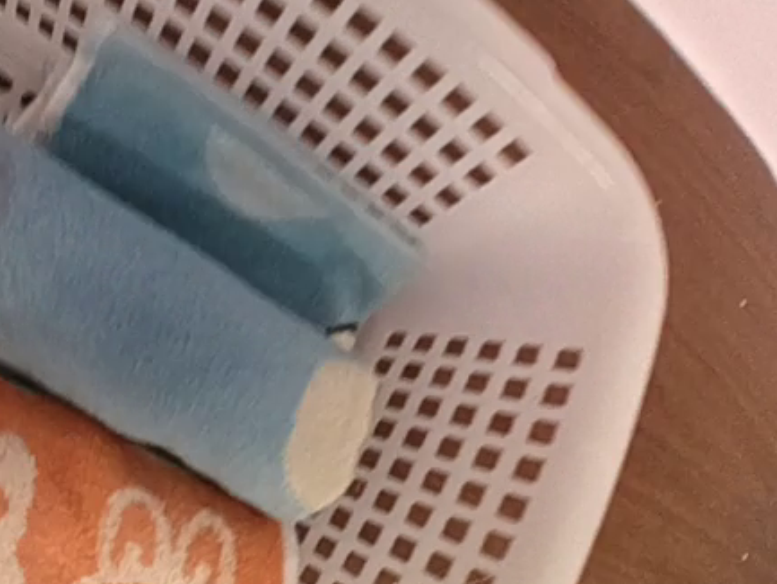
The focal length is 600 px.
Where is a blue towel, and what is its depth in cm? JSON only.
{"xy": [8, 259], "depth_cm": 12.1}
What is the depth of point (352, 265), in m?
0.19
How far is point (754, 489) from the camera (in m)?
0.34
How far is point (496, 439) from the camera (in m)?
0.16
